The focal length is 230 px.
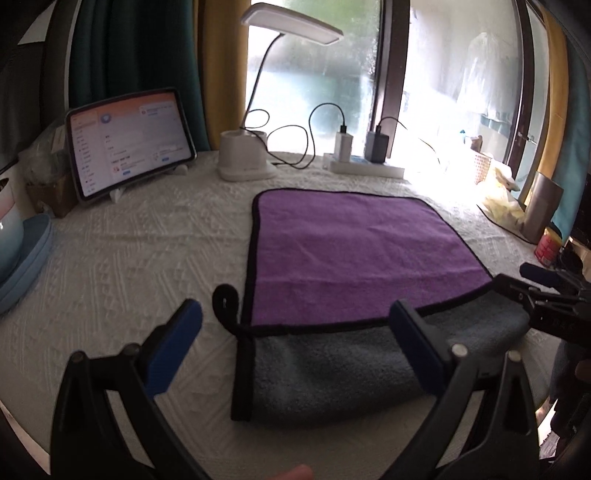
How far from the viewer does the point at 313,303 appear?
0.565 ft

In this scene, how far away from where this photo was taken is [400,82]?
1.579ft

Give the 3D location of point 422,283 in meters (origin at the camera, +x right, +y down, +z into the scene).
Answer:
(0.128, 0.044, 0.197)

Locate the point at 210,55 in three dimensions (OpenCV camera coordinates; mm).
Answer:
(-167, -370, 322)

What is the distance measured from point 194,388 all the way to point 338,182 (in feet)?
1.246

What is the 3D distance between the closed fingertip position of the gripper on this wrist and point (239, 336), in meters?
0.049

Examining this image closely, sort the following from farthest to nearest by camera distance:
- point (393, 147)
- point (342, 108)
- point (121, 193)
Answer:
point (393, 147) > point (342, 108) > point (121, 193)

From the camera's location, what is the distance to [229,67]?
0.347 meters

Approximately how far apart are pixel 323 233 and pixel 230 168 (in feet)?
0.750

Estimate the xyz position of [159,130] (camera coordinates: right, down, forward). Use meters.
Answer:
(-0.253, -0.205, 0.337)

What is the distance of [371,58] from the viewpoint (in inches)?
18.80

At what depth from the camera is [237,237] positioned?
9.44 inches

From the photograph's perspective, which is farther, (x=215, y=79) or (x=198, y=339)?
(x=215, y=79)

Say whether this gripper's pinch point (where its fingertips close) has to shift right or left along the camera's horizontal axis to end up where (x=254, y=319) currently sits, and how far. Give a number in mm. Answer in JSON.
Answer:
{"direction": "left", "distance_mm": 28}

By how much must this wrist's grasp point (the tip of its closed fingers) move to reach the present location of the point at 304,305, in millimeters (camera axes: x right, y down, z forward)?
(9, 16, 39)

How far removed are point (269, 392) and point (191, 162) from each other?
0.455 m

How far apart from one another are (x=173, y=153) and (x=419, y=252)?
43.5 cm

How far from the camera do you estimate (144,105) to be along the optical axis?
11.96 inches

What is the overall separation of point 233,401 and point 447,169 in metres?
0.726

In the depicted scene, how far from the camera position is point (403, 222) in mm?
291

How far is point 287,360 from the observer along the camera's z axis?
0.126 m

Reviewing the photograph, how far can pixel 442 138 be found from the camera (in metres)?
0.623

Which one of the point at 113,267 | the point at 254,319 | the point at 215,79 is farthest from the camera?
the point at 215,79

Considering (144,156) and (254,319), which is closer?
(254,319)

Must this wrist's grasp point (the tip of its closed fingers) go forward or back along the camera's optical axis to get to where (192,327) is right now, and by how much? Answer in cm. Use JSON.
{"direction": "back", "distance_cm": 3.5}

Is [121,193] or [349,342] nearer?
[349,342]

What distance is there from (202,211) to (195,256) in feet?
0.299
